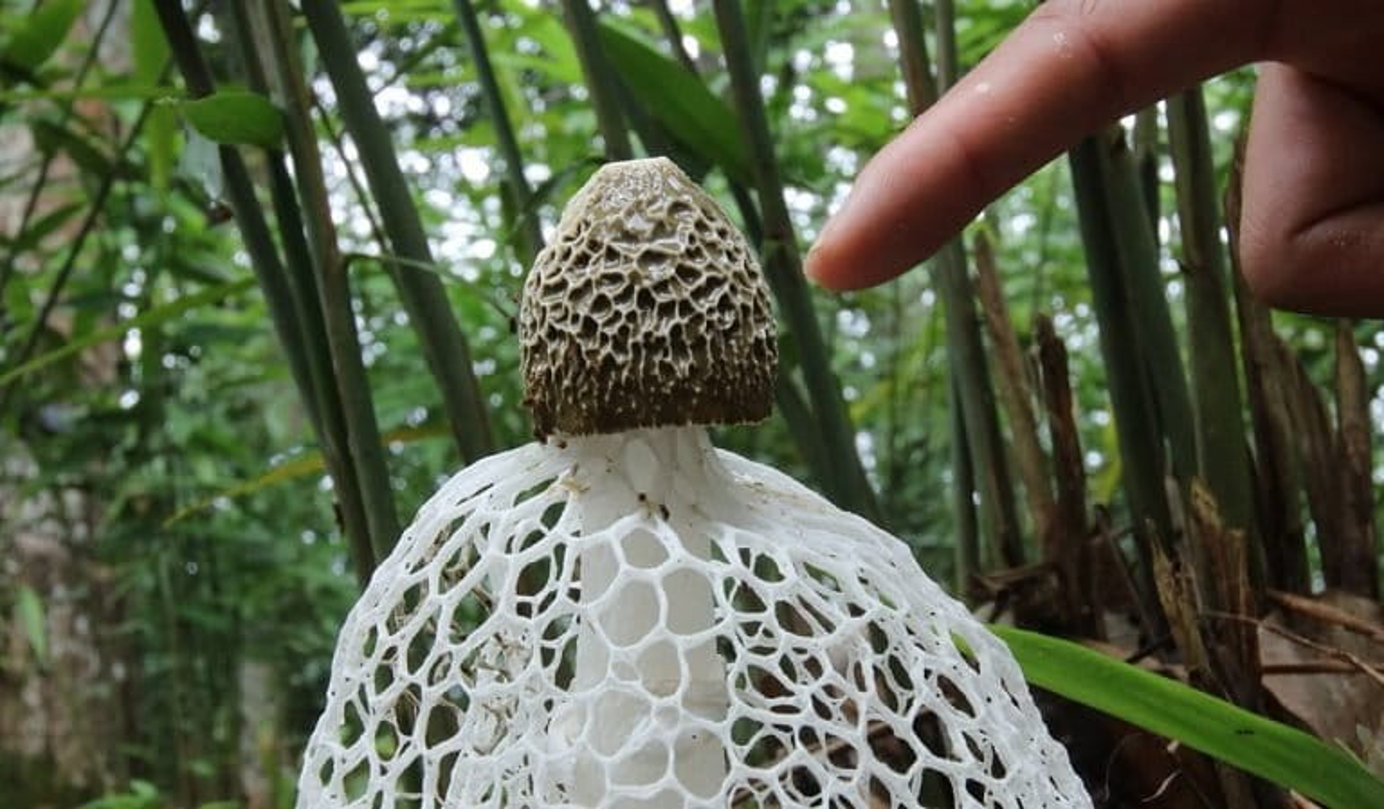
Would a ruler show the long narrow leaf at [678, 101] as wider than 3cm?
No.
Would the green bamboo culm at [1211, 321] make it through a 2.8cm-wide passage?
Yes.
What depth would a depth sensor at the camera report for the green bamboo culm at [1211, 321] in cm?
64.4
